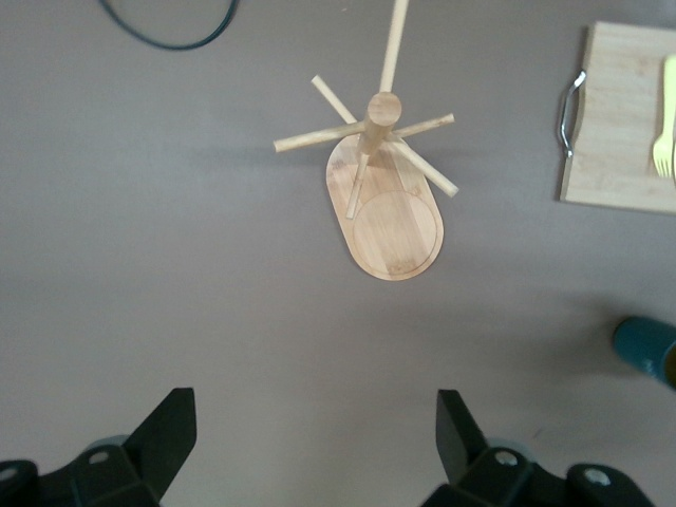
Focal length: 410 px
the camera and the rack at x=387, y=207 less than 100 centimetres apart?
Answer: yes
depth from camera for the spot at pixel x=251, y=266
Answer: Roughly 59.8 centimetres.
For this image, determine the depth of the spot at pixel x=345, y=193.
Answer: Roughly 57.5 centimetres.
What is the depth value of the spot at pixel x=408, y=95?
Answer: That's 57.0 centimetres.
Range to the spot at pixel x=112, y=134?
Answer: It's roughly 57.2 centimetres from the lens.
